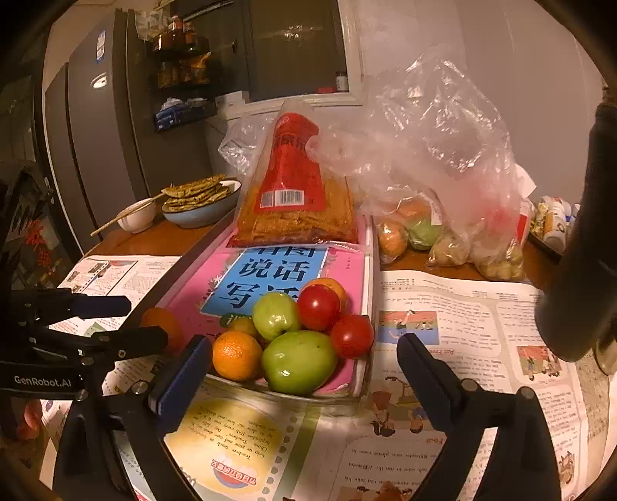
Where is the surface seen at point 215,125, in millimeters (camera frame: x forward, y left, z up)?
(1147, 541, 862)

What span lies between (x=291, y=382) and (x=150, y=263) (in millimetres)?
342

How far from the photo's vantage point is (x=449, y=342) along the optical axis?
179 millimetres

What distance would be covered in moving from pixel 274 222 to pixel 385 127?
0.187 meters

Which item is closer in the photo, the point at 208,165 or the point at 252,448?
the point at 252,448

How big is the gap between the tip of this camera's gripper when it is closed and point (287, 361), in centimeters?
2.8

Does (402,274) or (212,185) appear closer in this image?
(402,274)

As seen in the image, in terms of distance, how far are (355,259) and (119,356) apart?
0.852ft

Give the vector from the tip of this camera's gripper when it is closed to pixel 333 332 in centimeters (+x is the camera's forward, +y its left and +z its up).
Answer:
(2.0, -1.7, -0.5)

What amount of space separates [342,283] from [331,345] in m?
0.106

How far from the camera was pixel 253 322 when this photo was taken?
188 millimetres

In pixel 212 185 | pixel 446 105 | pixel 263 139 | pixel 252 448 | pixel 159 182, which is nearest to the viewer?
pixel 252 448

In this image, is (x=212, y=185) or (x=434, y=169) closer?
(x=434, y=169)

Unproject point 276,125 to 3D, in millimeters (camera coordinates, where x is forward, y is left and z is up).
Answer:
(324, 47, 229)

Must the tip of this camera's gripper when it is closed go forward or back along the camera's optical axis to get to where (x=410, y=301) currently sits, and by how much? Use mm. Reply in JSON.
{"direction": "forward", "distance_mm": 98}

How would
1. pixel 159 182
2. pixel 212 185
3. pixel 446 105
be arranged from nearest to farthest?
pixel 446 105 → pixel 212 185 → pixel 159 182

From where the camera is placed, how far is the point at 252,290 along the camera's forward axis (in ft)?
0.828

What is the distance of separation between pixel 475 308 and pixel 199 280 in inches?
12.90

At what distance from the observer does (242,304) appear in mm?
237

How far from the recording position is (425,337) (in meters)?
0.189

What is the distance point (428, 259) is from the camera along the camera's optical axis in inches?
10.82

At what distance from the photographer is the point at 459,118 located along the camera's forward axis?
7.32 inches

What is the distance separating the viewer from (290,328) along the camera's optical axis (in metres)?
0.167

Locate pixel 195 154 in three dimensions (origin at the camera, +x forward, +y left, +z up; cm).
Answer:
(111.9, 62.5, 64.8)

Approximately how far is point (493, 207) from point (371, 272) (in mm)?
159

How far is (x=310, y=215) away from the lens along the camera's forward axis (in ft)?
0.964

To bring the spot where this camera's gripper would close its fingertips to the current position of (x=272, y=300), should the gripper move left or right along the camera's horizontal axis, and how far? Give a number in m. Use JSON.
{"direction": "left", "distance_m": 0.028}
